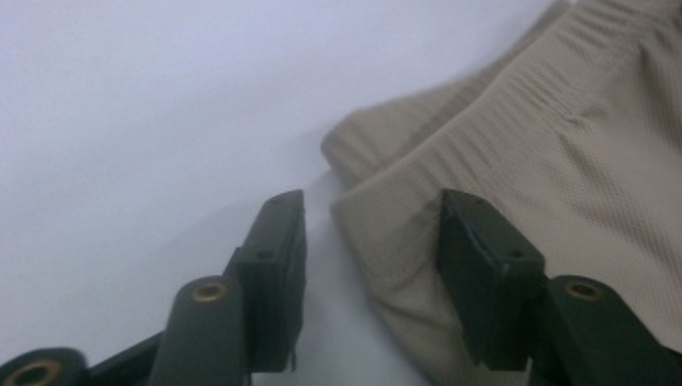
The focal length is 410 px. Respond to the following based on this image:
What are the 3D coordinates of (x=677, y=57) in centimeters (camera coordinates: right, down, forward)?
(12.3, -5.0, 15.1)

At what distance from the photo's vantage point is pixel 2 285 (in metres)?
0.106

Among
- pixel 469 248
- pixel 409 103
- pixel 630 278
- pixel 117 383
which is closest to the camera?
pixel 117 383

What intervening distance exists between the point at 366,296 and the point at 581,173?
74 millimetres

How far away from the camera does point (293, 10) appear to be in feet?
0.548

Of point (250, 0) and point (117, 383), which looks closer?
point (117, 383)

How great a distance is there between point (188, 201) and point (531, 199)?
0.099m

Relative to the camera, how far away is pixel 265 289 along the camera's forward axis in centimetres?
7.1

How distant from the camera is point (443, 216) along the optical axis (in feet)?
0.319

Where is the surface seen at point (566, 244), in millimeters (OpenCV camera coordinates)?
(58, 13, 104)

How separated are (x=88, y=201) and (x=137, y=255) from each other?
25 mm

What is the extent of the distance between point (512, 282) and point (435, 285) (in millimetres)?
28

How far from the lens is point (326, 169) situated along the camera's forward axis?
4.88 inches

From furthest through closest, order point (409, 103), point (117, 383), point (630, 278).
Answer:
point (409, 103)
point (630, 278)
point (117, 383)

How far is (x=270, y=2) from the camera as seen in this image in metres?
0.168

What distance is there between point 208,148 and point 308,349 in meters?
0.070

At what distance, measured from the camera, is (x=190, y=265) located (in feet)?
0.368

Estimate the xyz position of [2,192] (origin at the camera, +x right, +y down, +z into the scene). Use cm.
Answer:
(-10.1, 0.0, 11.8)

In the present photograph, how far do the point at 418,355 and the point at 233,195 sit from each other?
0.231ft

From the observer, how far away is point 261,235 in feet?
0.261

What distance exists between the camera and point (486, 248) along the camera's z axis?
0.075 metres

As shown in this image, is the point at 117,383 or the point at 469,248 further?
the point at 469,248

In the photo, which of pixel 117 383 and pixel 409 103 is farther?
pixel 409 103
